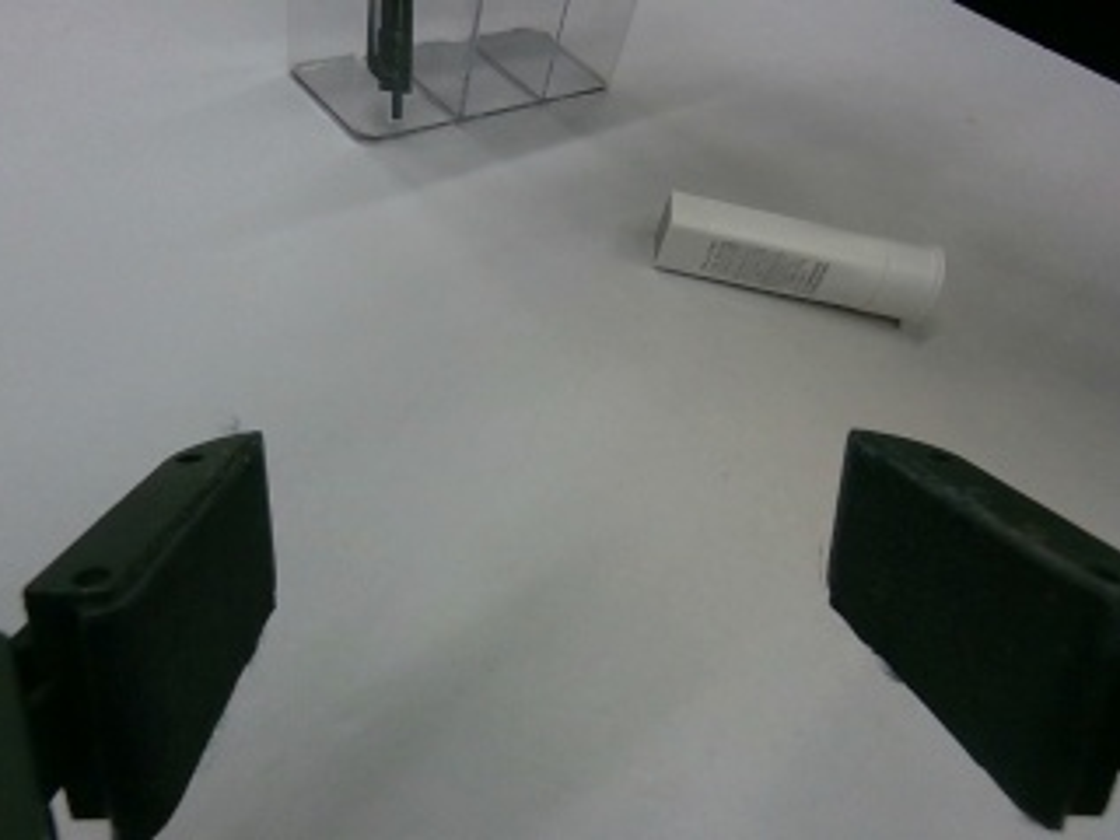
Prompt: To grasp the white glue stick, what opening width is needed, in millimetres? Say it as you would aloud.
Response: Twenty-three millimetres

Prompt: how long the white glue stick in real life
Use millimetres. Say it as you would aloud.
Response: Ninety-one millimetres

